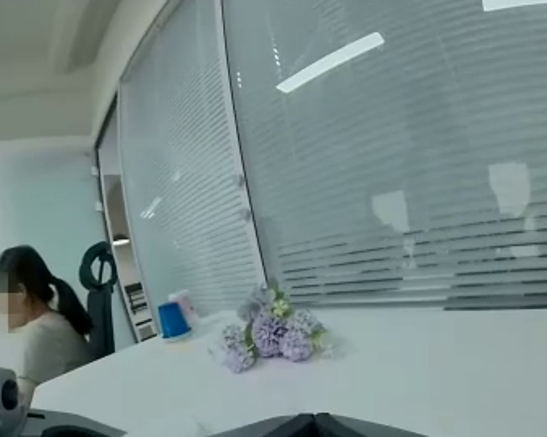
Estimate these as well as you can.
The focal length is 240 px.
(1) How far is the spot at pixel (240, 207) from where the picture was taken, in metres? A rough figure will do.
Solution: It's about 0.73 metres away.
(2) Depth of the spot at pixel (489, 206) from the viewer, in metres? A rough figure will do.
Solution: Roughly 0.31 metres from the viewpoint.
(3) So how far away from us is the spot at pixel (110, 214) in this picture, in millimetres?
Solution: 2053 millimetres, roughly.
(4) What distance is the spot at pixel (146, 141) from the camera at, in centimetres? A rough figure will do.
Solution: 123 centimetres from the camera.
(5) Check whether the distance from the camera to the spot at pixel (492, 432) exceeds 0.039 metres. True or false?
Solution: True
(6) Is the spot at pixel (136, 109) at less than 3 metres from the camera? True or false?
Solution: True
